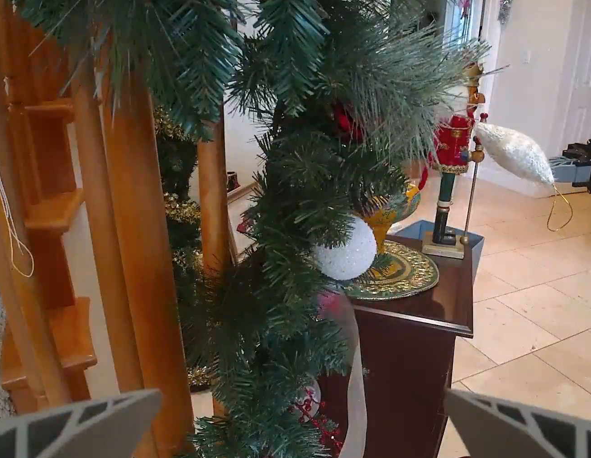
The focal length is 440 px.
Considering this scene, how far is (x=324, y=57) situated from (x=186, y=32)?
10.7 cm

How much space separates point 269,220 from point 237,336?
0.114m

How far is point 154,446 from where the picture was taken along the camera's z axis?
0.461 meters

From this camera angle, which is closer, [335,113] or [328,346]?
[335,113]

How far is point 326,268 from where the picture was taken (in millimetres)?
449

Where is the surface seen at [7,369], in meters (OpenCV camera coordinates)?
(-0.479, 0.226, 0.667)

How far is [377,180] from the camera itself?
0.387 m

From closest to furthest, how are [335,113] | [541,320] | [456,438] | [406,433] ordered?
[335,113] → [406,433] → [456,438] → [541,320]

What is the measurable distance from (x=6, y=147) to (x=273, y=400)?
0.353 metres

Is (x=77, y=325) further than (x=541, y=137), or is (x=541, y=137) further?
(x=541, y=137)

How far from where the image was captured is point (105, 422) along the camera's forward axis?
0.282 ft

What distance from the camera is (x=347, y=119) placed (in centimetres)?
37.5

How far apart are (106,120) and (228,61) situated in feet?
0.428

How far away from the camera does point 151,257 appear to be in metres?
0.388

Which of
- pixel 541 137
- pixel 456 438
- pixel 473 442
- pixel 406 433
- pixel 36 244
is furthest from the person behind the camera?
pixel 541 137

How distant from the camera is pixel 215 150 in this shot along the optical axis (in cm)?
39.2

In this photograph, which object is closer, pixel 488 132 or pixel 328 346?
pixel 328 346

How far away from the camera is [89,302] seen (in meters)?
0.901

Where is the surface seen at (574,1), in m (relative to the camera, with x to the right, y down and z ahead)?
(2.200, -1.845, 3.239)

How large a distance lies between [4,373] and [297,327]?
0.573 meters

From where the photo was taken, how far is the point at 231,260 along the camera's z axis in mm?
427

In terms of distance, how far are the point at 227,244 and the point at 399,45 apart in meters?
0.228

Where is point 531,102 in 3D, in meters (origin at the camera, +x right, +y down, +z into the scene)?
(2.028, -1.111, 3.696)
